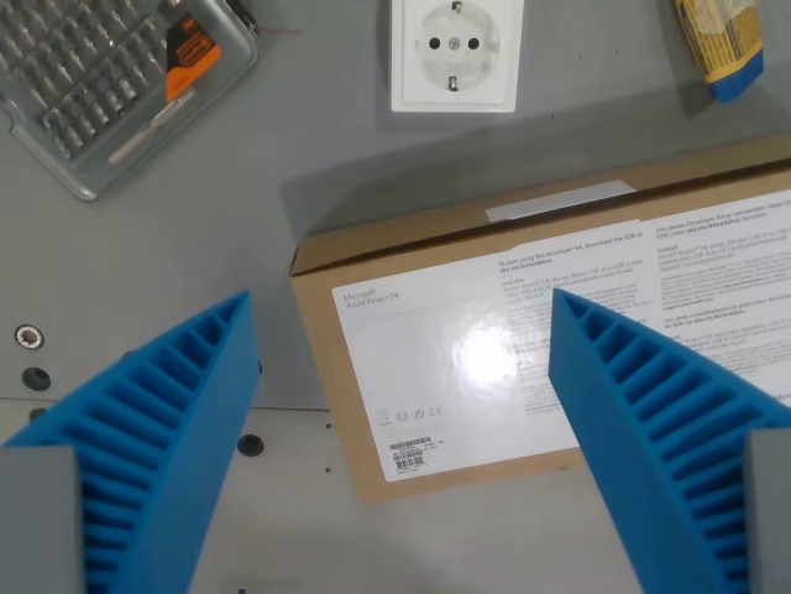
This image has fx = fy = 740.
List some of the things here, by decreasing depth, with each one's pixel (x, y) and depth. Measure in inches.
- brown cardboard box: [324, 262], 15.3 in
- screwdriver bit set case: [92, 88], 15.3 in
- yellow blue packet: [724, 38], 14.6 in
- white power socket: [449, 56], 14.5 in

